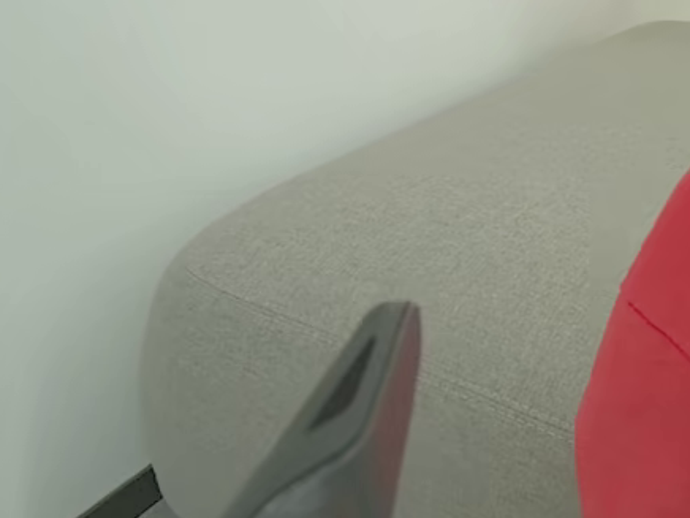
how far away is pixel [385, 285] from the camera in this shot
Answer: About 52.5 cm
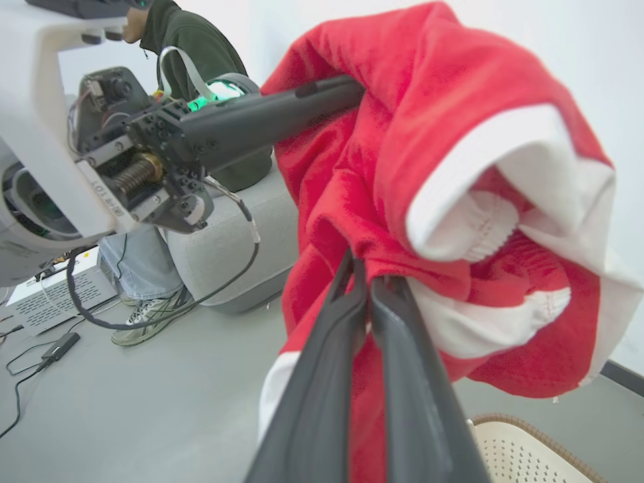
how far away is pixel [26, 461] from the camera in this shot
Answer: About 80.6 cm
